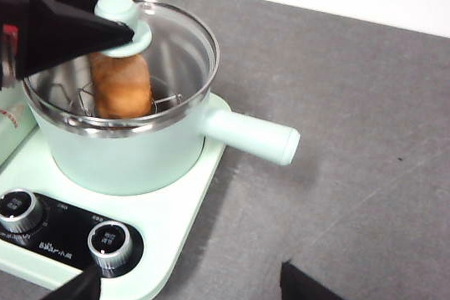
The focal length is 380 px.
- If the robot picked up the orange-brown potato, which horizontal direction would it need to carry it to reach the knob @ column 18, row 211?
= left
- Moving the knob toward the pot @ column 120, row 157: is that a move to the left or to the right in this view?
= right
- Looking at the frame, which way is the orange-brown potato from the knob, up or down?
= up
